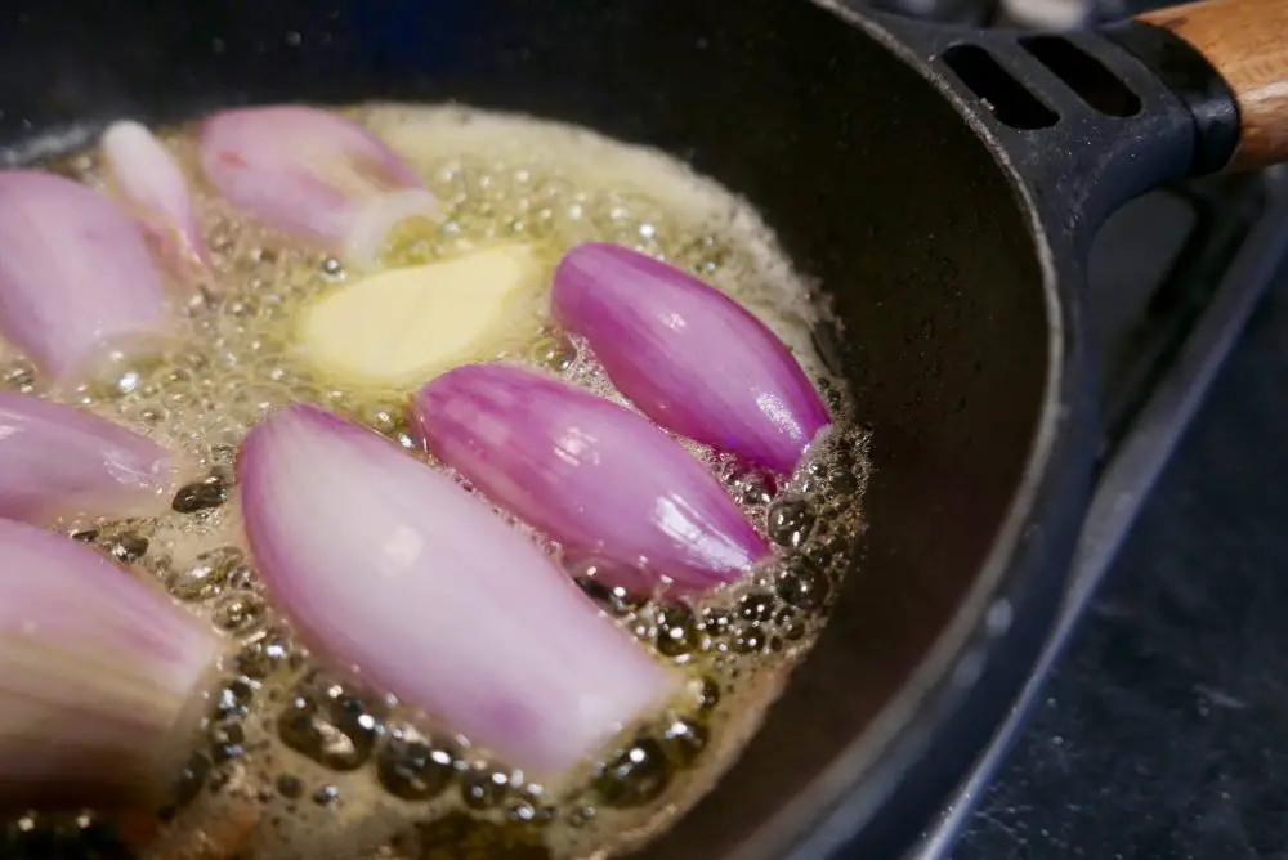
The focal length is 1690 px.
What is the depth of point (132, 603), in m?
0.20
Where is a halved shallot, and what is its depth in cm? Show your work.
Pixel: (434, 595)
Edge pixels: (241, 452), (616, 730)
Size in the image = √((616 − 241)² + (730 − 452)²) = 467 px
Physical size ≈ 5.5 cm
Depth = focal length × physical size ÷ size in the image = 1690 × 5.5 ÷ 467 = 19.9 cm
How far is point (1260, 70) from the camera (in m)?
0.22
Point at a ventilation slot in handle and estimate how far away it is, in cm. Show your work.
Pixel: (1083, 75)
Edge pixels: (1027, 36), (1139, 112)
Size in the image = √((1139 − 1027)² + (112 − 36)²) = 135 px
Physical size ≈ 1.8 cm
Depth = focal length × physical size ÷ size in the image = 1690 × 1.8 ÷ 135 = 22.5 cm
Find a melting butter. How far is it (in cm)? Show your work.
Pixel: (420, 318)
Edge pixels: (304, 354), (541, 277)
Size in the image = √((541 − 304)² + (354 − 277)²) = 249 px
Physical size ≈ 3.6 cm
Depth = focal length × physical size ÷ size in the image = 1690 × 3.6 ÷ 249 = 24.4 cm
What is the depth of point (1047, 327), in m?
0.20
